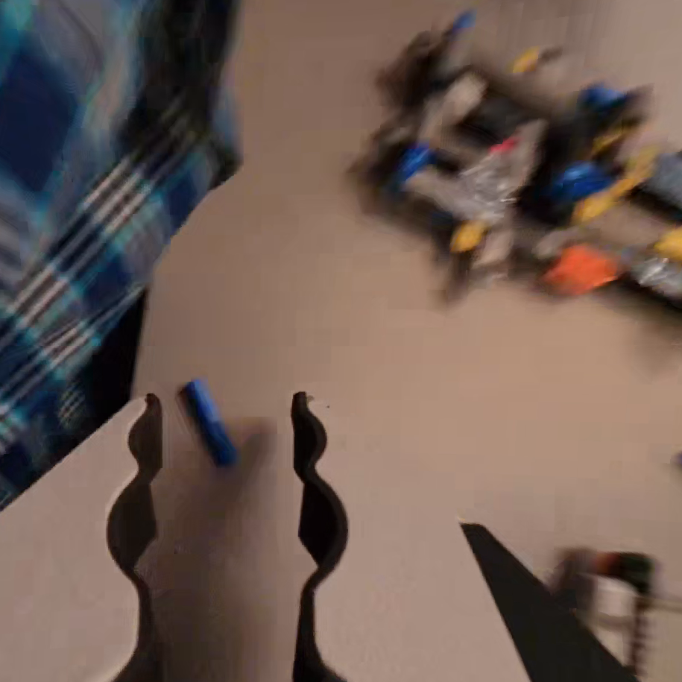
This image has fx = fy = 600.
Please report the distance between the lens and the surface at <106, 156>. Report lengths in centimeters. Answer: 8.7
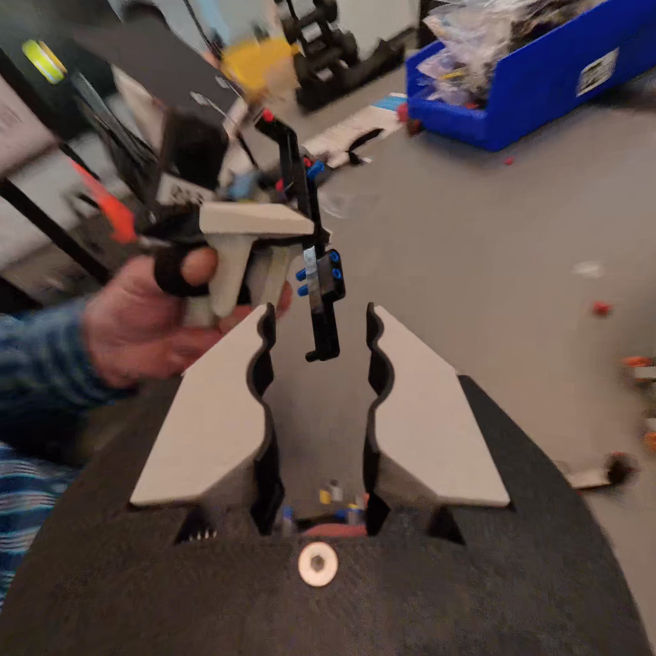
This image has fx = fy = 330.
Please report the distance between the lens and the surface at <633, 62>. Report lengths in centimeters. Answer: 42.1
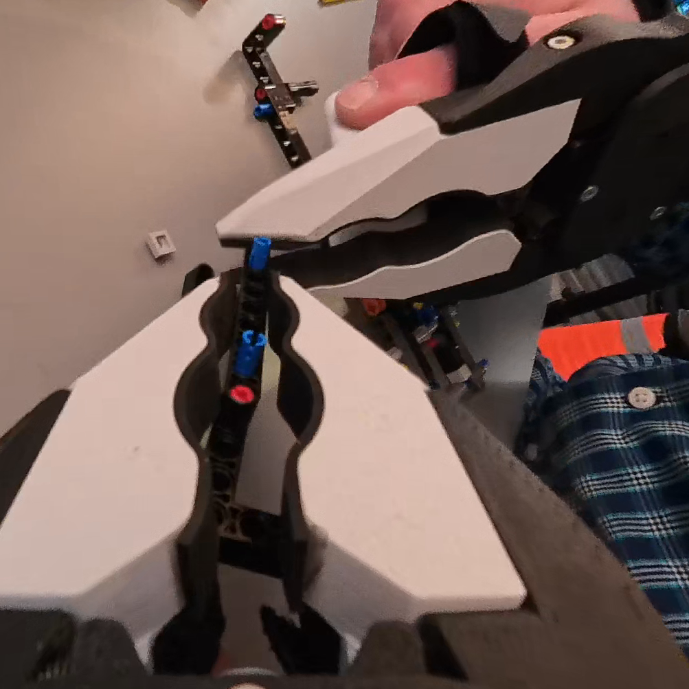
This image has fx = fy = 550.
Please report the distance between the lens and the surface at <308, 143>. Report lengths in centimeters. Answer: 27.8
